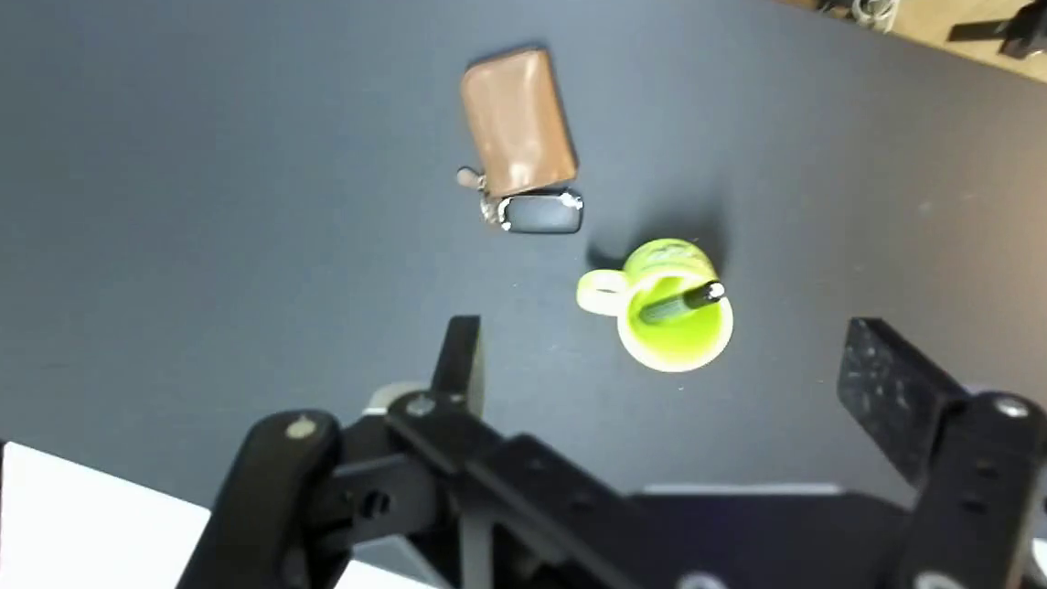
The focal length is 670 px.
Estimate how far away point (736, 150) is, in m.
0.57
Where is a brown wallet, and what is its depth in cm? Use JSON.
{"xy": [519, 117], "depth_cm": 56.2}
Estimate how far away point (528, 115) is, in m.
0.56
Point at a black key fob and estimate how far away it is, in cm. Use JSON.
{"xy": [542, 213], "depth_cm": 60.0}
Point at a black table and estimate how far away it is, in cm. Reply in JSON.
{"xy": [228, 206], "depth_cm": 64.3}
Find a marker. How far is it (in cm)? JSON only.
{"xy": [684, 302], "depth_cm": 52.5}
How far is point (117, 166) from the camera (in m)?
0.64
